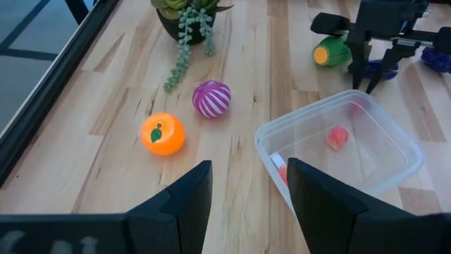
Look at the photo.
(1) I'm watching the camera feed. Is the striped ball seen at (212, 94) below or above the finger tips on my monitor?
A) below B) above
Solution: B
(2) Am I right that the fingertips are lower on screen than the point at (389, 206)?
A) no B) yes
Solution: A
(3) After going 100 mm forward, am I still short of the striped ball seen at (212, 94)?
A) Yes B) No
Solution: A
